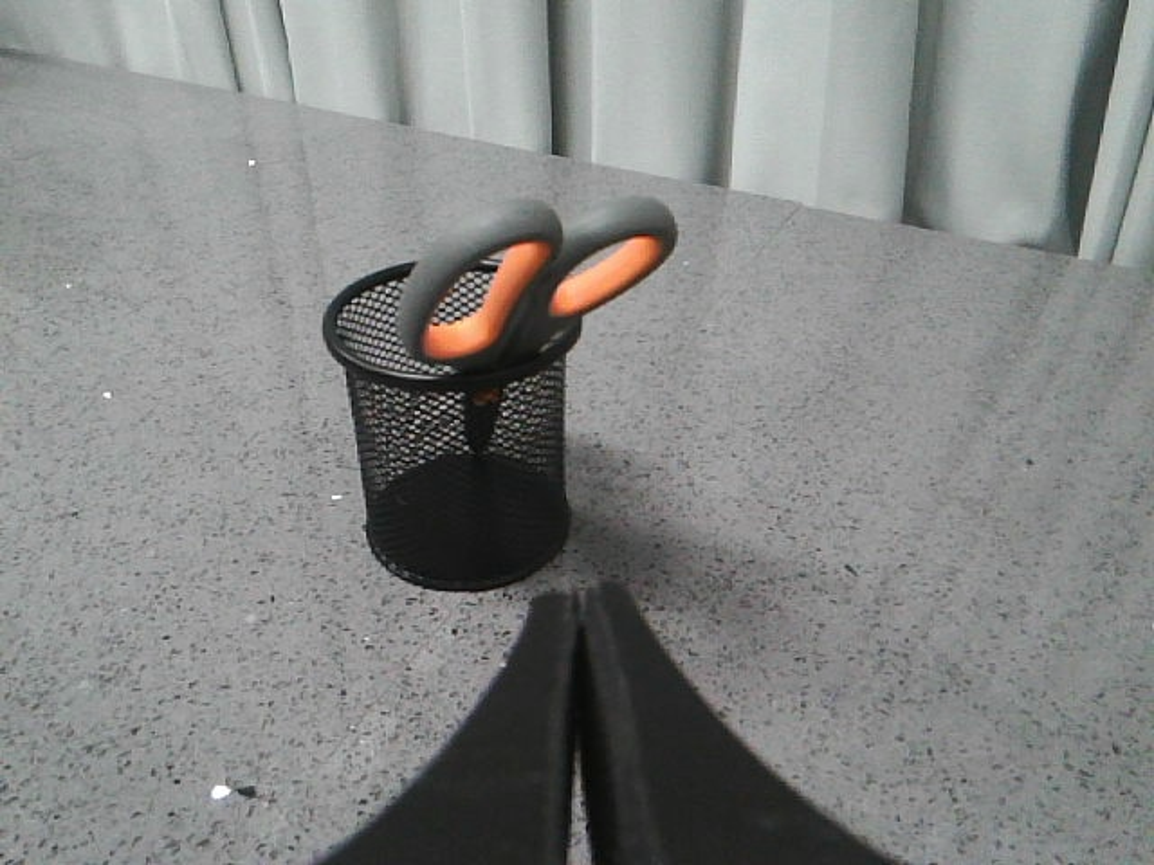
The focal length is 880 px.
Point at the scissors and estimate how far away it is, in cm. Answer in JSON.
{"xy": [538, 292], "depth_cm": 24.8}
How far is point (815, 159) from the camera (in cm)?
64.1
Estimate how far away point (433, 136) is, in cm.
77.0
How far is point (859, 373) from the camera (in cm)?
46.3
